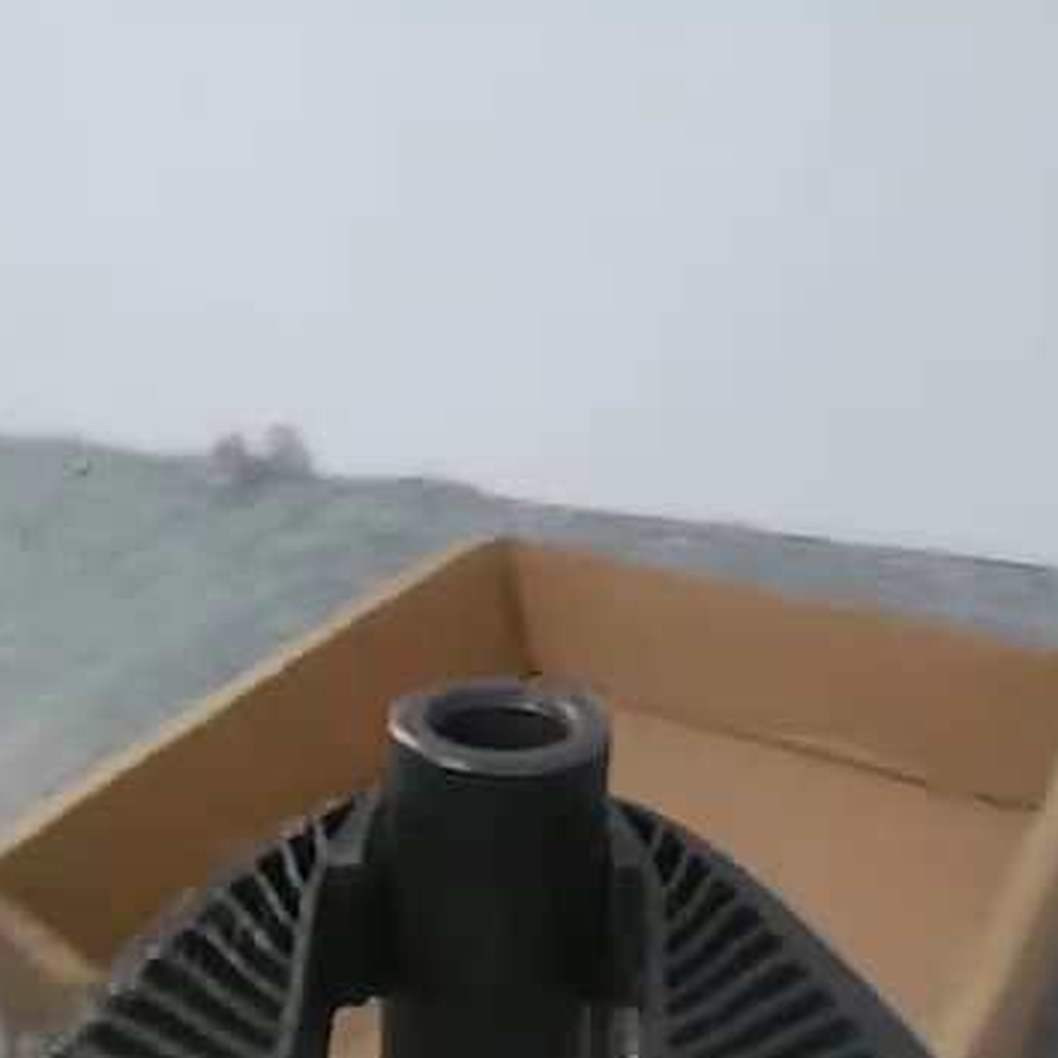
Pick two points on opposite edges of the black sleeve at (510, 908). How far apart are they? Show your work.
Actual span ≈ 2.0 cm
Edges: (375, 915), (612, 904)
Span in the image = √((612 - 375)² + (915 - 904)²) = 237 px
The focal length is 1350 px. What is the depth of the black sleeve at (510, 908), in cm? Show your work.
Distance from the camera = focal length · actual span / span in the image = 1350 · 2.0 / 237 = 11.4 cm
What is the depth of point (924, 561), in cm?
37.6
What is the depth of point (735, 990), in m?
0.10
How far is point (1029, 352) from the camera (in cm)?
35.0
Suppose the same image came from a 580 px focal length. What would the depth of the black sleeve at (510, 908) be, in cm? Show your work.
Distance from the camera = focal length · actual span / span in the image = 580 · 2.0 / 237 = 4.9 cm
